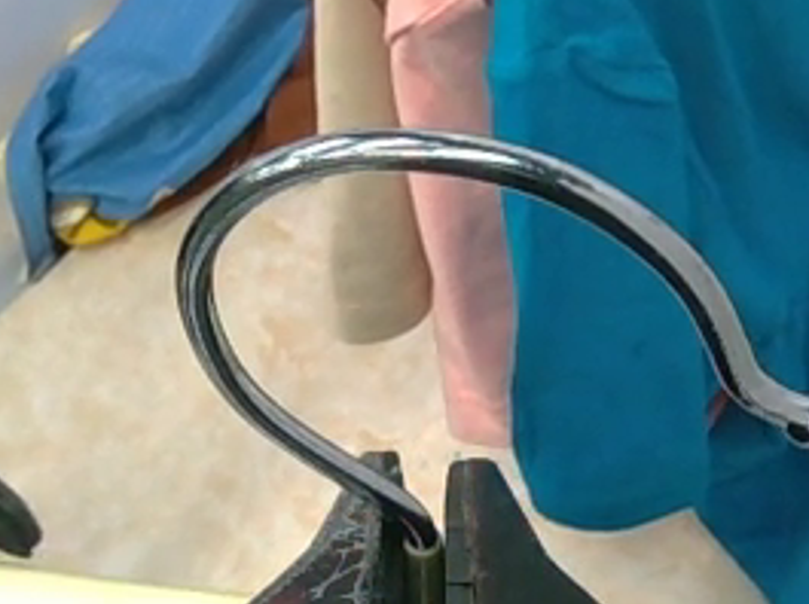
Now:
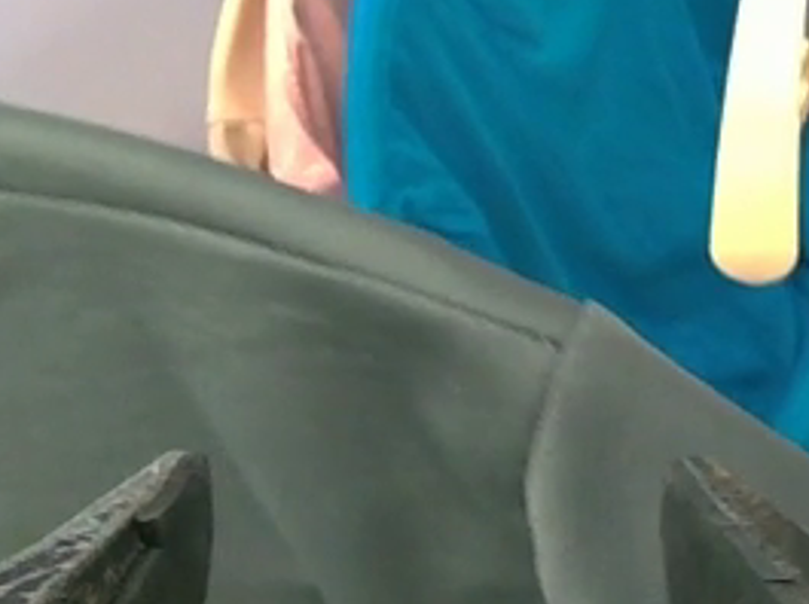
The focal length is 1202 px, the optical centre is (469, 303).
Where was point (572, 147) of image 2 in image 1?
out of view
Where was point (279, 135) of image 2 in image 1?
out of view
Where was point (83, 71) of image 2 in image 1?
out of view
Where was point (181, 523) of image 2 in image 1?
on the gripper
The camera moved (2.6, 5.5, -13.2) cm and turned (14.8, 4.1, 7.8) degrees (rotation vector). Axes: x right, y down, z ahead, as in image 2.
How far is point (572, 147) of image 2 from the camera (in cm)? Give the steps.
Match in image 1: out of view, so can't triangulate
Estimated depth: about 61.3 cm
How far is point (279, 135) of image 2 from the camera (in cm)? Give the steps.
Match in image 1: out of view, so can't triangulate
Estimated depth: about 48.8 cm
